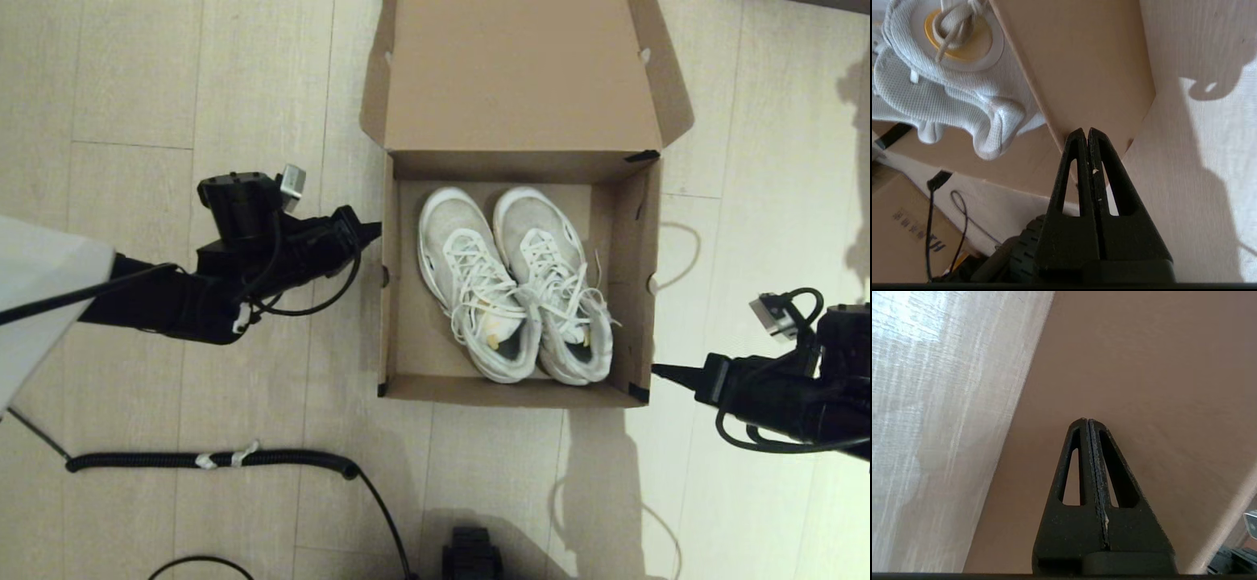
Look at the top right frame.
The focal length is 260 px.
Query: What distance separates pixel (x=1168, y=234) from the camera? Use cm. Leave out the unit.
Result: 37.7
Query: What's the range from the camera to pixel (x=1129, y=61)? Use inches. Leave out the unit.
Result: 7.2
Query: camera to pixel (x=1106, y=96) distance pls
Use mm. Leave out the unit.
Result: 165
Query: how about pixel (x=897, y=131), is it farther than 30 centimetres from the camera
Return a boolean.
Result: True
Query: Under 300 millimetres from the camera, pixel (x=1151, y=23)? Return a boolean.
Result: True
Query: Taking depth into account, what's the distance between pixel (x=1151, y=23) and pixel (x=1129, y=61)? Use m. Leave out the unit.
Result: 0.035
